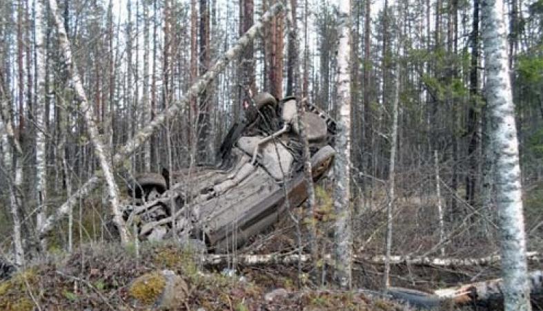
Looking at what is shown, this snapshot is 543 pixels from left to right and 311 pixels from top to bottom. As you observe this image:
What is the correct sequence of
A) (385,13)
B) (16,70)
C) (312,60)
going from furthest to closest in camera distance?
(312,60) → (16,70) → (385,13)

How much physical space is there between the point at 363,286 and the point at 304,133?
7.86ft

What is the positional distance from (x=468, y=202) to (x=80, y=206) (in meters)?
7.59

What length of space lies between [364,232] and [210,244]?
8.03 feet

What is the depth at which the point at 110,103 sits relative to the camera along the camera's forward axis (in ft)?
21.5

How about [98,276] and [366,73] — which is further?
[366,73]

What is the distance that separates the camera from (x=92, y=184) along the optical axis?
21.5ft

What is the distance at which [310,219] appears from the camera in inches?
223

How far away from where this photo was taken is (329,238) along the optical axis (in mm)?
7078

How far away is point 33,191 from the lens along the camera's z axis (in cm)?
1054

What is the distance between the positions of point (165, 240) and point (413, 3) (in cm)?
816

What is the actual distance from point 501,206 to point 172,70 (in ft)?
14.7

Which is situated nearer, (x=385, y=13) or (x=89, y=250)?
(x=89, y=250)

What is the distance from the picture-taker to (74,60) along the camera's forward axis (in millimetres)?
6270

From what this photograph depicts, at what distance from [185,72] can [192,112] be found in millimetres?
1575

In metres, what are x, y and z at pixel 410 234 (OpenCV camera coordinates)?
(2.21, 1.26, 8.36)

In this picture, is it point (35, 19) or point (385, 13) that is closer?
point (35, 19)

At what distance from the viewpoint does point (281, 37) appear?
15.9 metres

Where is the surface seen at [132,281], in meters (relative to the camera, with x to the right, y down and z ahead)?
(-1.14, 1.04, 4.32)

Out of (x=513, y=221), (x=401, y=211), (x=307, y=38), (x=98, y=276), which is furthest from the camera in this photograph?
(x=307, y=38)

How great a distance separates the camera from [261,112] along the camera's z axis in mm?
8883

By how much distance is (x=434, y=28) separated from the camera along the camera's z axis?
81.9 feet

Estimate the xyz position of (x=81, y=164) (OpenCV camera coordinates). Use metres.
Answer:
(-3.19, 0.15, 8.82)
